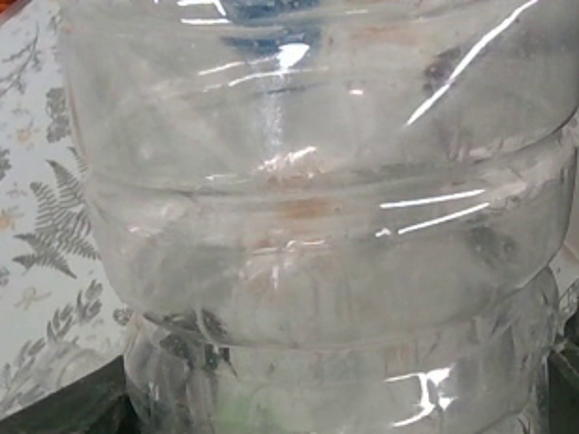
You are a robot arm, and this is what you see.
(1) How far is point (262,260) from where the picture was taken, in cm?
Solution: Approximately 9.4 centimetres.
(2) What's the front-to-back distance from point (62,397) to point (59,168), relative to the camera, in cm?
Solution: Depth difference is 45.3 centimetres.
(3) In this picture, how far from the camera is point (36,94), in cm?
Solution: Maybe 60.5 centimetres.
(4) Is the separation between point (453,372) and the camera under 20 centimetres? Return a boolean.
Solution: True
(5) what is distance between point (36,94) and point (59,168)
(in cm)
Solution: Straight line: 8.4 centimetres.
